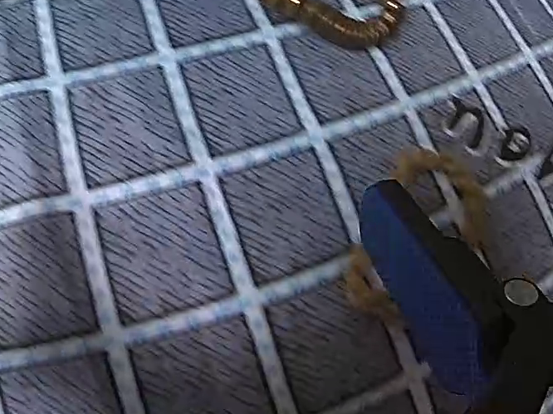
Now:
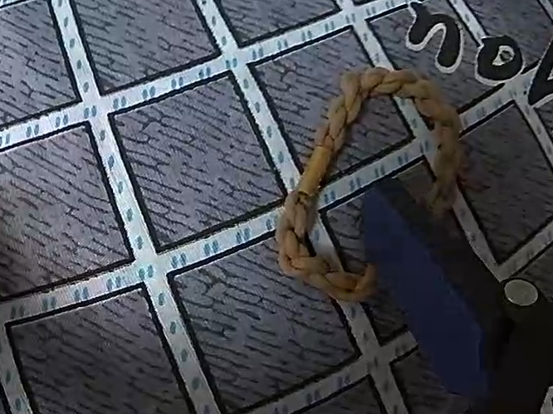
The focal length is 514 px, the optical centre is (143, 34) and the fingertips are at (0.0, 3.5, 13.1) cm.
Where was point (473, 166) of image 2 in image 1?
[490, 230]
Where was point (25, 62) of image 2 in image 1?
[143, 125]
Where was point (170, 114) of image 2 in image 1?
[266, 178]
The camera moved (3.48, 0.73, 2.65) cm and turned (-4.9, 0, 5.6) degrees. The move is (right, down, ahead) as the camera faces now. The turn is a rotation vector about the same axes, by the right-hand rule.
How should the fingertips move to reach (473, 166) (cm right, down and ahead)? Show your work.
Same point in image 1: (490, 230)
Lens distortion: too large to triangulate
Estimated depth ≈ 11.5 cm
Right of the camera ≈ 8.9 cm
Down from the camera ≈ 3.6 cm
From the fingertips = (right, down, depth) - fingertips = (8.9, 3.6, 11.5) - (0.0, 3.5, 13.1) = (8.9, 0.1, -1.6) cm
If I closed now, would that point be between the fingertips? no
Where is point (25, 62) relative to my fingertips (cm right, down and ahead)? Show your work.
Same point in image 1: (143, 125)
Lens distortion: small
Without the rotation = (143, 125) rotated by (4.9, 0, -5.6) degrees = (150, 80)
Parallax in x = 150 - 25 = 125 px
Pixels from centre = 150 - 143 = 7 px
Depth = (focal length · move right - pixels from centre · move ahead) / parallax = (514 · 3.48 - 7 · 2.65) / 125 = (1788.72 - 18.55) / 125 = 1770.17 / 125 = 14.2 cm
Right of the camera = (x - centre x) · depth / focal length = (25 - 143) · 14.2 / 514 = -3.3 cm
Down from the camera = (y - centre y) · depth / focal length = (62 - 34) · 14.2 / 514 = 0.8 cm
From the fingertips = (right, down, depth) - fingertips = (-3.3, 0.8, 14.2) - (0.0, 3.5, 13.1) = (-3.3, -2.7, 1.1) cm
If I closed now, would that point be between the fingertips? no
